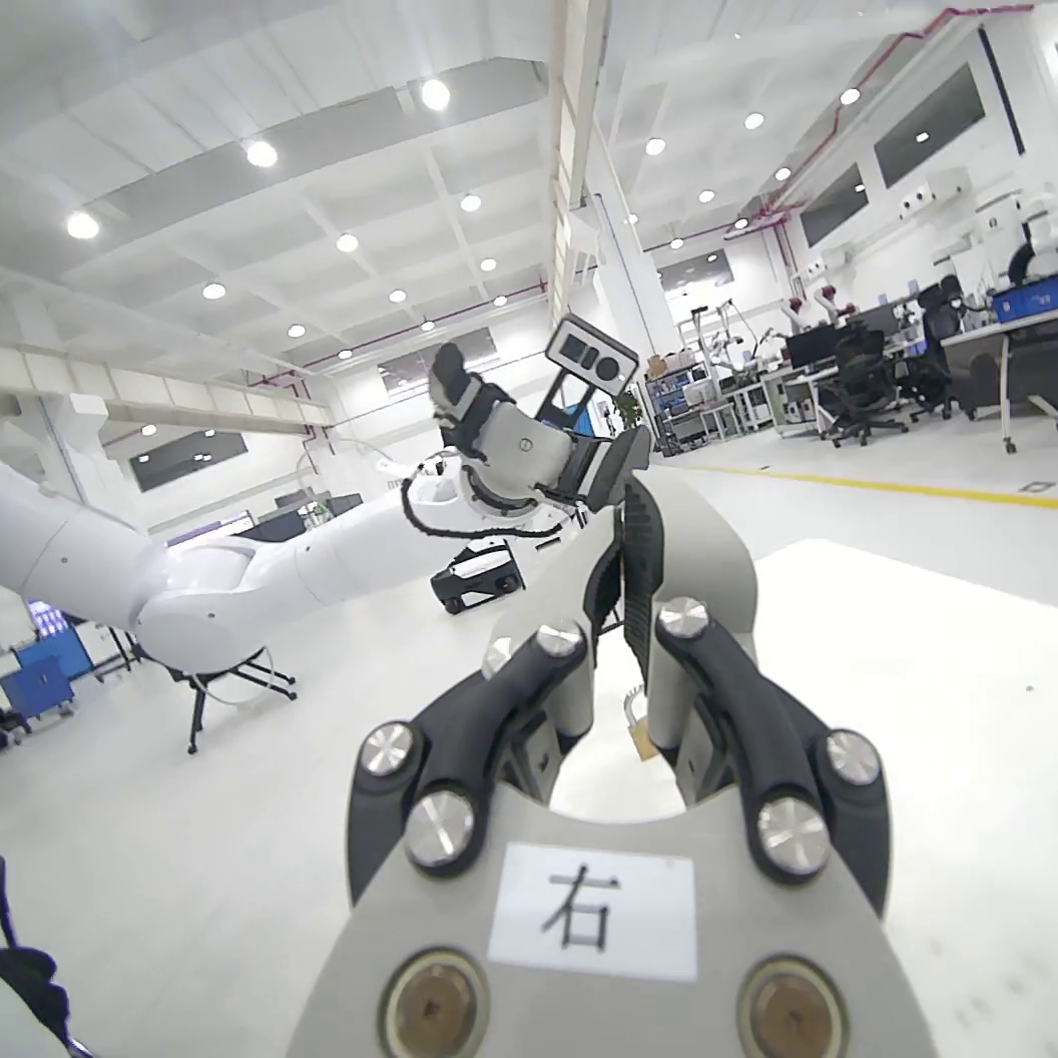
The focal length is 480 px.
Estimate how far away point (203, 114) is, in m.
2.675
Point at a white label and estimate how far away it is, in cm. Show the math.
Pixel: (568, 909)
Endpoints: (497, 902), (695, 921)
Size in the image = √((695 − 497)² + (921 − 902)²) = 199 px
Real size ≈ 2.2 cm
Distance = focal length × real size ÷ size in the image = 480 × 2.2 ÷ 199 = 5.3 cm
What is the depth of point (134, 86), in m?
2.309
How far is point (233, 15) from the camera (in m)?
2.222
